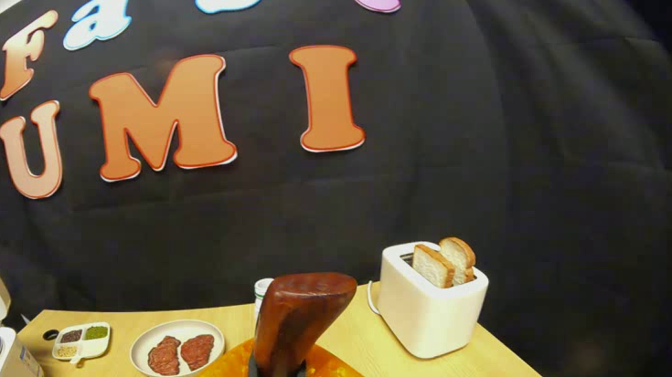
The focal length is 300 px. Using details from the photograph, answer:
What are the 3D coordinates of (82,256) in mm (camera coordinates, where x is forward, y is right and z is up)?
(557, -683, -203)

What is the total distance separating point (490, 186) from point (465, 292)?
1.810 feet

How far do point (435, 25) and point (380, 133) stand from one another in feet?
1.470

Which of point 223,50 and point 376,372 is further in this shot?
point 223,50

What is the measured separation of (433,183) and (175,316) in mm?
780

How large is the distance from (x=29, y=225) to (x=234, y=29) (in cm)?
85.4

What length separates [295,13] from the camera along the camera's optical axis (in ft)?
2.008

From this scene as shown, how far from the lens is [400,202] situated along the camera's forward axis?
0.760m

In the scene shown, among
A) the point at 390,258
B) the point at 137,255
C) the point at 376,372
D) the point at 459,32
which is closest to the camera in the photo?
the point at 376,372

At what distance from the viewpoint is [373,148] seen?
2.347ft

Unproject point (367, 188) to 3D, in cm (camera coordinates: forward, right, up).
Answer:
(72.9, 7.8, 0.1)

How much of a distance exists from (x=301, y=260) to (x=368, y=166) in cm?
31.6

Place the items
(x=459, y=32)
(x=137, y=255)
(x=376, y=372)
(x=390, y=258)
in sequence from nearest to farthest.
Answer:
(x=376, y=372), (x=390, y=258), (x=137, y=255), (x=459, y=32)

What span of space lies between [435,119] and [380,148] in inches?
7.55

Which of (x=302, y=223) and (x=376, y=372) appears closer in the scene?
(x=376, y=372)

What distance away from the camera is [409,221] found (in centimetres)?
77.7

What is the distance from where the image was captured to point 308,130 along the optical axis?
66.8 centimetres

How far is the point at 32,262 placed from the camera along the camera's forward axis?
0.501 m

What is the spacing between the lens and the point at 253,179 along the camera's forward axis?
652 mm

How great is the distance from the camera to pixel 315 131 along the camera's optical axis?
67.3 centimetres

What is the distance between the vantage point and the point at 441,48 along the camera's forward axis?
72.6 centimetres

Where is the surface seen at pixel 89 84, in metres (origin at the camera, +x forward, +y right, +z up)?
(0.487, -0.583, 0.319)

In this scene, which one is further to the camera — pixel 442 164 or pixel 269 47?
pixel 442 164
